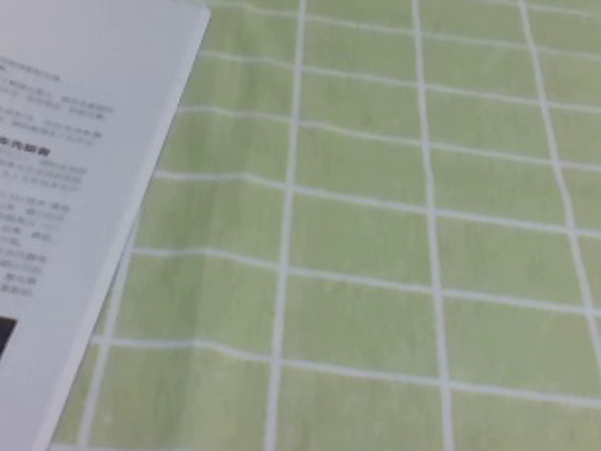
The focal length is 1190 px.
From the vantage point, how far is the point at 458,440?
1.059 feet

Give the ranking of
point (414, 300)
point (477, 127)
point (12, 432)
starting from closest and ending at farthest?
point (12, 432), point (414, 300), point (477, 127)

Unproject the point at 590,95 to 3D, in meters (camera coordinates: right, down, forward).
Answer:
(0.115, -0.051, 0.475)

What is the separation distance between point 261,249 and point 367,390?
0.07 metres

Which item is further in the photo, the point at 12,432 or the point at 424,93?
the point at 424,93

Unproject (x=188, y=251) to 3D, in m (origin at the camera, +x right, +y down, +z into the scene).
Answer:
(-0.035, 0.008, 0.368)

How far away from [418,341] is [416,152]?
98mm

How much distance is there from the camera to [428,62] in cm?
47.8

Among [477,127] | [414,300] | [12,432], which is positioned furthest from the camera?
[477,127]

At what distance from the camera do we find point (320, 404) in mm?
326

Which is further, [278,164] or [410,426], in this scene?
[278,164]

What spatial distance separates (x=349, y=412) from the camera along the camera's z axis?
1.066 ft

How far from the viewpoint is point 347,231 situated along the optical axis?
0.39m

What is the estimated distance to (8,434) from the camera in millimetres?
302

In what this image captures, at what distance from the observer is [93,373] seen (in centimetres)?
32.3

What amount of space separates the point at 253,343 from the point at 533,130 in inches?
6.45

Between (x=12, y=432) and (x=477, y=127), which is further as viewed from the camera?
(x=477, y=127)

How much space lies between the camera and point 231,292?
0.36 meters

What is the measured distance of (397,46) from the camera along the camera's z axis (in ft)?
1.59

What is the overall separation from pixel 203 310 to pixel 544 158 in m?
0.15

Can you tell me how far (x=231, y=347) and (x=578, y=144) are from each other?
0.18 meters

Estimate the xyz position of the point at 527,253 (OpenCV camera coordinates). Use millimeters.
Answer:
(74, 9, 392)

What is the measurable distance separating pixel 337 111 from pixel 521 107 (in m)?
0.07
